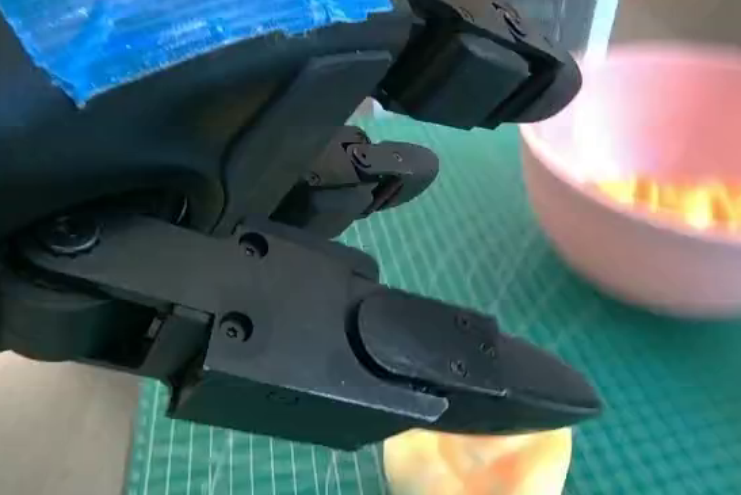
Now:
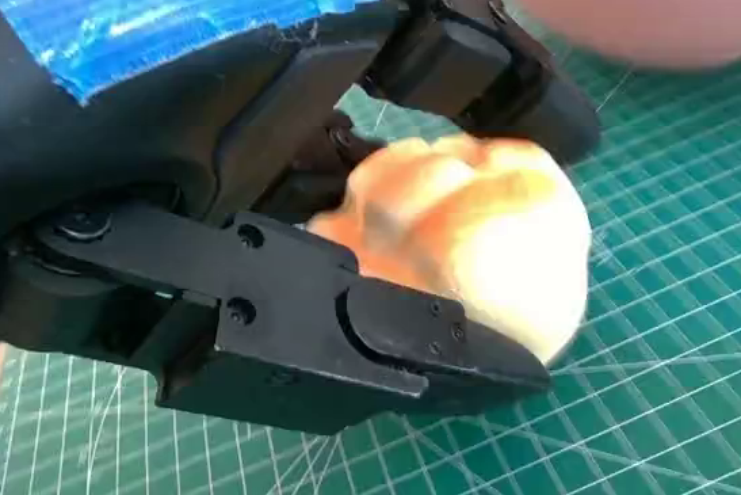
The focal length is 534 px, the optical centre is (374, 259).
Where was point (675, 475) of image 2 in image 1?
out of view
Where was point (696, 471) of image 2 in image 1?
out of view
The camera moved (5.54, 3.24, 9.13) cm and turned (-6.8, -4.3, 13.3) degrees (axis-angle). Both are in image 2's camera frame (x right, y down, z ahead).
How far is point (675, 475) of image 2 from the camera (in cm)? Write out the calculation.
Match in image 1: out of view, so can't triangulate
Depth by eye: about 11.7 cm
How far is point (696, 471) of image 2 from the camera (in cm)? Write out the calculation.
Match in image 1: out of view, so can't triangulate
Depth by eye: about 11.7 cm
